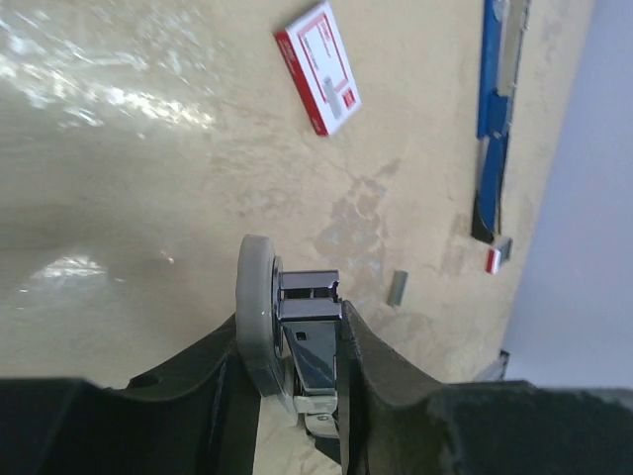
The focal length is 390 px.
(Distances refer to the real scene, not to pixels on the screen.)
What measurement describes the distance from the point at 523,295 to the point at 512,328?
0.074m

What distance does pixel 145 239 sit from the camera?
0.189 meters

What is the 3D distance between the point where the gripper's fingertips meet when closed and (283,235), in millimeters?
113

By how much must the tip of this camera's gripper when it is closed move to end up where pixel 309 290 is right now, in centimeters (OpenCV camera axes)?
(0.4, -0.8, -2.1)

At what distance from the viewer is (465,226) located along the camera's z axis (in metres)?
0.483

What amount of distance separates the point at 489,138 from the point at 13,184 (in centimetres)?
43.5

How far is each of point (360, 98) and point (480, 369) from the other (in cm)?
61.0

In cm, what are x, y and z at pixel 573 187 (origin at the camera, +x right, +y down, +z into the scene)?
(47.4, -10.1, 72.3)

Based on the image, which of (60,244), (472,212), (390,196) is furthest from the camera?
(472,212)

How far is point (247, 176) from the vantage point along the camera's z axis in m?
0.224

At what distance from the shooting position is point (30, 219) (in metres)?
0.152

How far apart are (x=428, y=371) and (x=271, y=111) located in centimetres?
42.4

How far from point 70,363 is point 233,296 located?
0.295 feet

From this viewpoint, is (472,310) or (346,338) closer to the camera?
(346,338)

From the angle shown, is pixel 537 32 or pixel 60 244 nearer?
pixel 60 244

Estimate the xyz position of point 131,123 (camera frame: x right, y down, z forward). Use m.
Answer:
(-0.085, -0.052, 0.170)

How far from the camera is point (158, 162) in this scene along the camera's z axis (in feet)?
0.603

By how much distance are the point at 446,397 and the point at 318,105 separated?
8.87 inches

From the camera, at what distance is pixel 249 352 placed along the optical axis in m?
0.099

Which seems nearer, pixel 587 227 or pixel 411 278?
pixel 411 278

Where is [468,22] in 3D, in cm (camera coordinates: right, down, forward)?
(13.9, -20.9, 36.6)

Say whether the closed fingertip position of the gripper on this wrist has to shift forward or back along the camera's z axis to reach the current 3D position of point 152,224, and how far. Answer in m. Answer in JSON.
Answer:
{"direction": "forward", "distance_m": 0.041}

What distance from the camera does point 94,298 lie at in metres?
0.177

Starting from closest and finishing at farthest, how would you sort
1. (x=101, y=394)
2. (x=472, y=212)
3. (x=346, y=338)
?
(x=101, y=394)
(x=346, y=338)
(x=472, y=212)

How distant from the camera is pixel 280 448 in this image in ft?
1.030

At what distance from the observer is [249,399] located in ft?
0.315

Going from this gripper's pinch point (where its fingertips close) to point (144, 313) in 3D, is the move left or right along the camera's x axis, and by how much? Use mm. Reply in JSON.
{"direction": "left", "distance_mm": 84}
